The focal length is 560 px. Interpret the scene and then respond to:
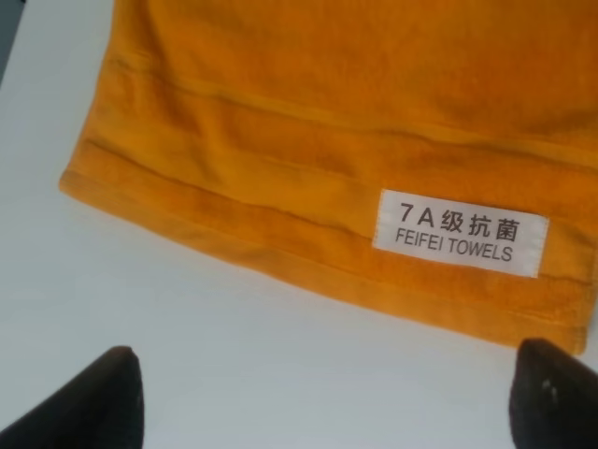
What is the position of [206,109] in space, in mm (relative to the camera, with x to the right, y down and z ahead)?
(-56, -67, 324)

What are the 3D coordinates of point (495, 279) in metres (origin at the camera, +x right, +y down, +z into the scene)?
(0.094, 0.026, 0.283)

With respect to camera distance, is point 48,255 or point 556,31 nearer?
point 556,31

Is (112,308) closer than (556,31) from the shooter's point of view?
No

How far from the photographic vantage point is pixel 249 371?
0.32 m

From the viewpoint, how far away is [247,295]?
321mm

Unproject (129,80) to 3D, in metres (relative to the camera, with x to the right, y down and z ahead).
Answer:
(-0.103, -0.086, 0.336)

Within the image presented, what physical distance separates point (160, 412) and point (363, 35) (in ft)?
0.80

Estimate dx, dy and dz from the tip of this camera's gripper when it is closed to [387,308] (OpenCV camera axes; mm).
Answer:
(39, 12, 172)

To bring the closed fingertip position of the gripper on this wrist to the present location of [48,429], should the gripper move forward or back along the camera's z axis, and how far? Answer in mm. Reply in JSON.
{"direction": "back", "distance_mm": 36}

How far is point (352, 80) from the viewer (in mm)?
302

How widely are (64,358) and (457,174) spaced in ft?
0.87

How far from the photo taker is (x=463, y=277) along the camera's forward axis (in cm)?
28.5

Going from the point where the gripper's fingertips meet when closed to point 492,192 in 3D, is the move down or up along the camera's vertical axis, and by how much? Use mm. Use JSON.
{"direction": "up", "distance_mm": 47}

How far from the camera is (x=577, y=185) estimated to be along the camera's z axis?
10.80 inches

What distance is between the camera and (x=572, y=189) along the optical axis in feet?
0.90

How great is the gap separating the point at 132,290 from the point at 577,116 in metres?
0.27

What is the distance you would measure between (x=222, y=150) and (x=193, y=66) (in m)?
0.05

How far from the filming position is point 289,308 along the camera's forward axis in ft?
1.03

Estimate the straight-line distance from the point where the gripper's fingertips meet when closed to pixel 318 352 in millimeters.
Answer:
191

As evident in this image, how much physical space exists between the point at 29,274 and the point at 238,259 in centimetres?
15.3

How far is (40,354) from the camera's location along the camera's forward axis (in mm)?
366

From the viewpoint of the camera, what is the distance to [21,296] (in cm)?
37.5

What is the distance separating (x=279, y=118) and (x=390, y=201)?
7.7cm

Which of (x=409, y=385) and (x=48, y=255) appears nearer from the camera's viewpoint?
(x=409, y=385)
